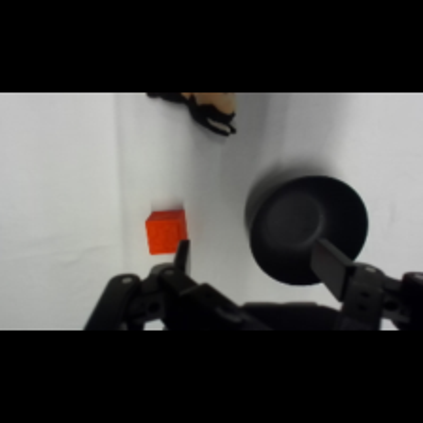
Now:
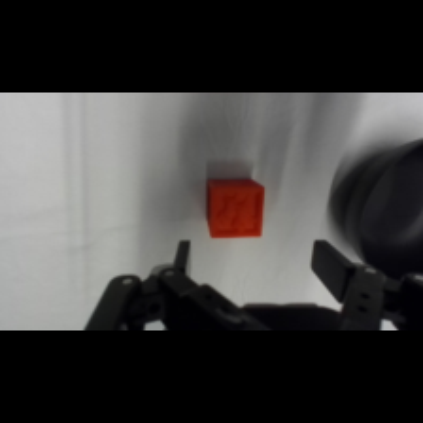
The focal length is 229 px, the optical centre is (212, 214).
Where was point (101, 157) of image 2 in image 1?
[79, 201]
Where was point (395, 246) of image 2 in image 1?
[300, 253]
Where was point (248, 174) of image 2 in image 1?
[181, 206]
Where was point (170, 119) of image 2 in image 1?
[123, 173]
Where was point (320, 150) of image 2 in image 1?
[232, 186]
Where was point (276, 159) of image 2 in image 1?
[200, 195]
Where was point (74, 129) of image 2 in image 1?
[60, 184]
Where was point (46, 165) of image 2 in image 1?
[44, 208]
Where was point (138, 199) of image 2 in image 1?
[107, 227]
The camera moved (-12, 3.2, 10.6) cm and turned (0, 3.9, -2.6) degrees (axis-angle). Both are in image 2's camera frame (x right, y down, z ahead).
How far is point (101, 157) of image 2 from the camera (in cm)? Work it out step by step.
Match in image 1: (79, 201)
Lens distortion: small
With the camera's turn undone = (79, 201) rotated by (0, -3.9, 2.6) degrees = (58, 194)
Parallax in x = 58 − 101 = -43 px
Pixels from centre = 58 − 212 = -154 px
Depth = (focal length × move right − pixels from centre × move ahead) / parallax = (229 × (-12) − (-154) × 10.6) / (-43) = (-2748 − (-1632.4)) / (-43) = -1115.6 / (-43) = 25.9 cm
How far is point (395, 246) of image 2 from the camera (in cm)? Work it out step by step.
Match in image 1: (300, 253)
Lens distortion: small
With the camera's turn undone = (300, 253) rotated by (0, -3.9, 2.6) degrees = (281, 256)
Parallax in x = 281 − 395 = -114 px
Pixels from centre = 281 − 212 = 69 px
Depth = (focal length × move right − pixels from centre × move ahead) / parallax = (229 × (-12) − 69 × 10.6) / (-114) = (-2748 − 731.4) / (-114) = -3479.4 / (-114) = 30.5 cm
